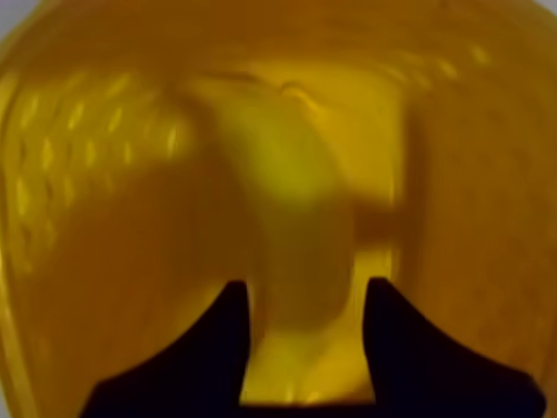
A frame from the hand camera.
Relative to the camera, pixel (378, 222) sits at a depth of 19.5 cm.
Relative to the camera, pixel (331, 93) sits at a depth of 19.0 cm.
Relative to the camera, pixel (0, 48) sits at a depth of 22.9 cm.
